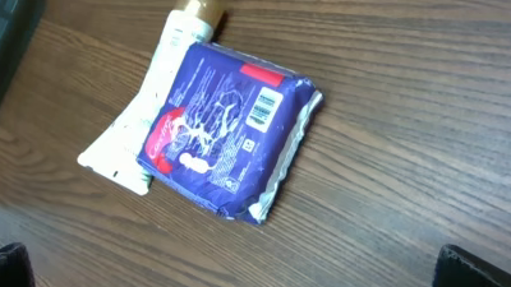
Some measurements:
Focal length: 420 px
the white barcode located at <266, 105> range from camera: 327 millimetres
the white tube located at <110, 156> side relative to gripper (left/right): Left
claw tip to the purple packet distance: 244 millimetres
